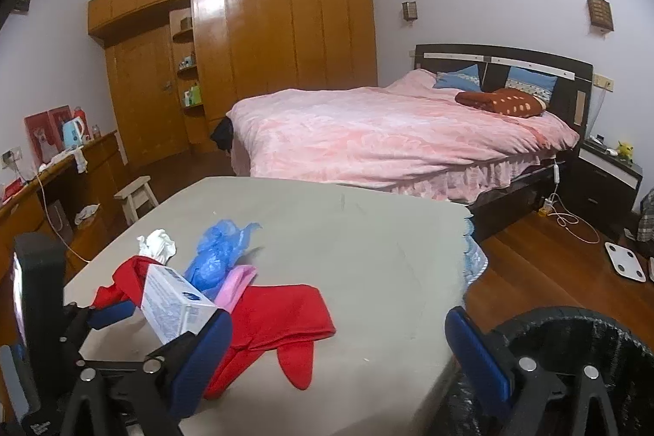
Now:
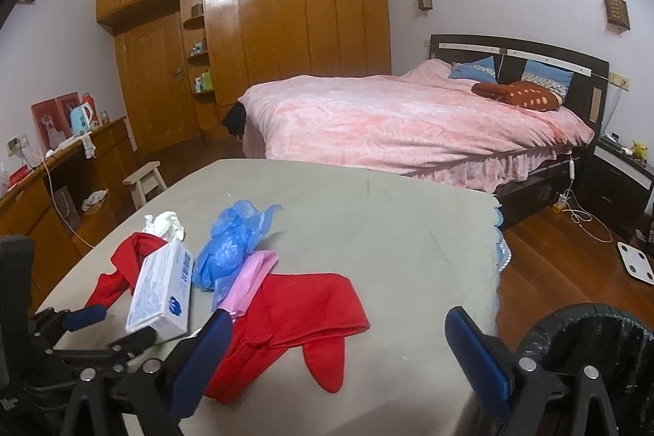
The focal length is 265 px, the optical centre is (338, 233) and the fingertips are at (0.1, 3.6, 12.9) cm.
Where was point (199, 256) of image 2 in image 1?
[187, 270]
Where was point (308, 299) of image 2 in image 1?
[282, 308]
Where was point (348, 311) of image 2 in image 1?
[317, 318]
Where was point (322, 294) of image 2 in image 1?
[294, 303]
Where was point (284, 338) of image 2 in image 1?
[261, 342]
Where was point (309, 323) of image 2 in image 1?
[283, 328]
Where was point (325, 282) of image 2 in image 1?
[297, 293]
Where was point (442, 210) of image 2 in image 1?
[412, 223]
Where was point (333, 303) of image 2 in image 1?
[303, 311]
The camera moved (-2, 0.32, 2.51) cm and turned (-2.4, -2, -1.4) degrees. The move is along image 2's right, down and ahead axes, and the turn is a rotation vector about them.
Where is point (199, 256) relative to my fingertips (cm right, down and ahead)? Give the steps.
Match in image 1: (187, 270)
Lens distortion: too large to triangulate
Depth ≈ 23.5 cm
Right of the camera ≈ -13.7 cm
Down from the camera ≈ 2.3 cm
Offset = (right, down, depth) - fingertips = (-13.7, 2.3, 23.5) - (0.1, 3.6, 12.9) = (-13.8, -1.3, 10.6) cm
Is that point where the fingertips would close? no
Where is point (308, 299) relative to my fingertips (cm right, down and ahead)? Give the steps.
Match in image 1: (282, 308)
Lens distortion: too large to triangulate
Depth ≈ 20.9 cm
Right of the camera = (x - centre x) × depth / focal length = (308 - 338) × 20.9 / 265 = -2.4 cm
Down from the camera = (y - centre y) × depth / focal length = (299 - 233) × 20.9 / 265 = 5.2 cm
Offset = (right, down, depth) - fingertips = (-2.4, 5.2, 20.9) - (0.1, 3.6, 12.9) = (-2.5, 1.6, 8.0) cm
Is that point where the fingertips would close? no
